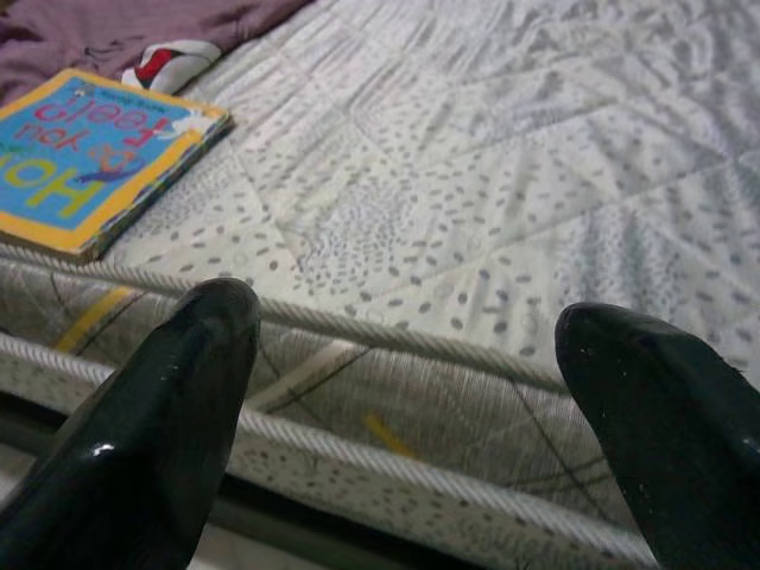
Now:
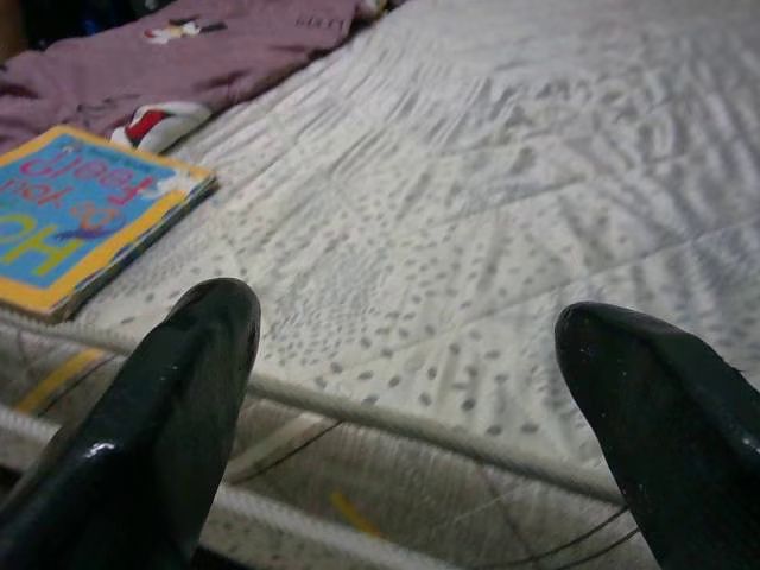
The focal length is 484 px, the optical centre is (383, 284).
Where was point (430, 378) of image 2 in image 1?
[461, 302]
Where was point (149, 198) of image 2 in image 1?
[165, 139]
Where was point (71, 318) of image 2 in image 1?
[100, 258]
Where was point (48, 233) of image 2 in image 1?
[69, 176]
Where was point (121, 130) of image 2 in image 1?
[131, 71]
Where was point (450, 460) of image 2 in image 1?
[484, 380]
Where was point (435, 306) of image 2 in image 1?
[463, 234]
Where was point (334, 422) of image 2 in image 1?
[366, 347]
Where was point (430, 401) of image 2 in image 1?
[462, 325]
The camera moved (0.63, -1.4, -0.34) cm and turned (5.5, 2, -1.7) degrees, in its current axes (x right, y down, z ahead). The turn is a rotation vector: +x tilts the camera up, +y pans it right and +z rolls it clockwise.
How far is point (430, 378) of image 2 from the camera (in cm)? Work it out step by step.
In image 1: (461, 302)
Lens distortion: small
With the camera's turn undone = (461, 302) rotated by (-5.5, -2, 1.7) degrees = (443, 351)
Shift in y = 351 - 378 = -27 px
Pixels from centre = 351 - 284 = 67 px
Depth = (focal length × move down - pixels from centre × move ahead) / shift = (484 × (-1.4) - 67 × (-0.34)) / (-27) = (-677.6 - (-22.78)) / (-27) = -654.82 / (-27) = 24.3 cm
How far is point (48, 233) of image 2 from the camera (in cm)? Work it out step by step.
In image 1: (69, 176)
Lens distortion: small
With the camera's turn undone = (69, 176) rotated by (-5.5, -2, 1.7) degrees = (53, 212)
Shift in y = 212 - 233 = -21 px
Pixels from centre = 212 - 284 = -72 px
Depth = (focal length × move down - pixels from centre × move ahead) / shift = (484 × (-1.4) - (-72) × (-0.34)) / (-21) = (-677.6 - 24.48) / (-21) = -702.08 / (-21) = 33.4 cm
